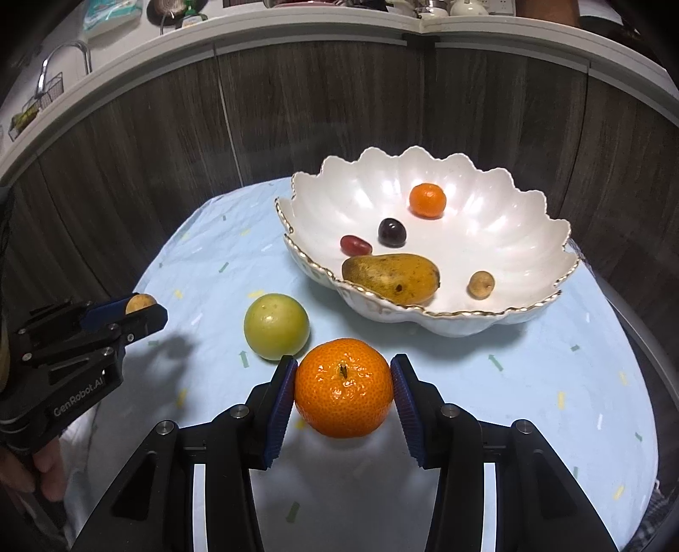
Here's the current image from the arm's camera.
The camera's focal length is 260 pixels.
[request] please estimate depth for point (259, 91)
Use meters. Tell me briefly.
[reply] Maybe 0.344 meters.
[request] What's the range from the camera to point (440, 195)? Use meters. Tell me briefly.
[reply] The depth is 0.273 meters.
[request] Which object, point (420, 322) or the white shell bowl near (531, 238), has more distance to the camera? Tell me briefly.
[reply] The white shell bowl near (531, 238) is farther.
